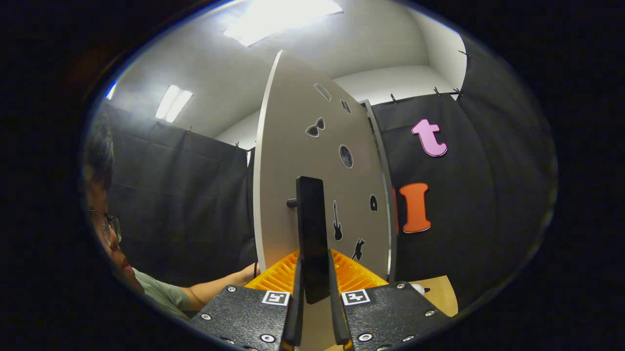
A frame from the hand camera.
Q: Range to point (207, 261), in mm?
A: Point (207, 261) sits about 310 mm away.
